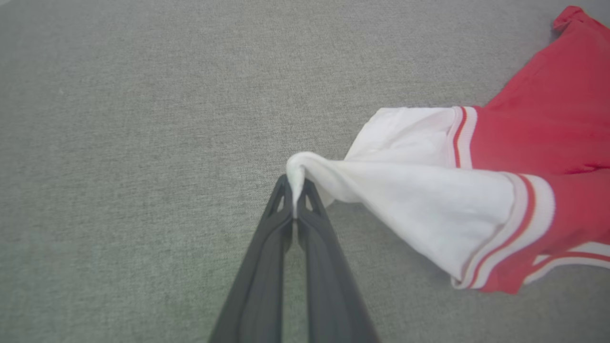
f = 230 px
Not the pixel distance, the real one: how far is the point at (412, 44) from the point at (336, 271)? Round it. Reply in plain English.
Looks like 23 centimeters.
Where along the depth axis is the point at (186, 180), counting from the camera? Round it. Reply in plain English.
Roughly 14 centimeters.
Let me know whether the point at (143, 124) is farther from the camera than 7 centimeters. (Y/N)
Y
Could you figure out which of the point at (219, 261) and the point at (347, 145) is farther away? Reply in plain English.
It would be the point at (347, 145).
